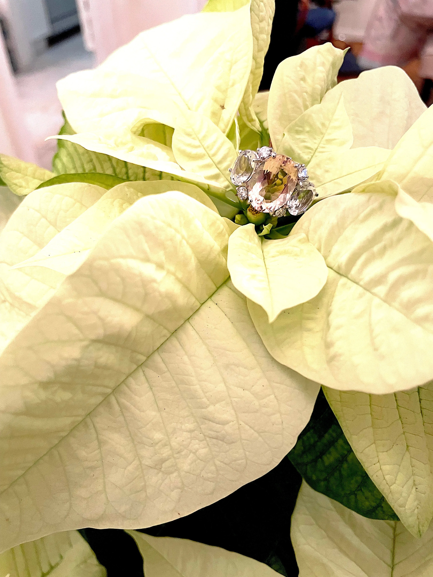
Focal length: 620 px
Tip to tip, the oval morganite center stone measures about 1.6 centimeters.
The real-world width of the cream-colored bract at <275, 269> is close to 2.2 centimeters.
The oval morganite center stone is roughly 1.1 centimeters across.
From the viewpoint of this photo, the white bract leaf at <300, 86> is 17.3 centimeters away.
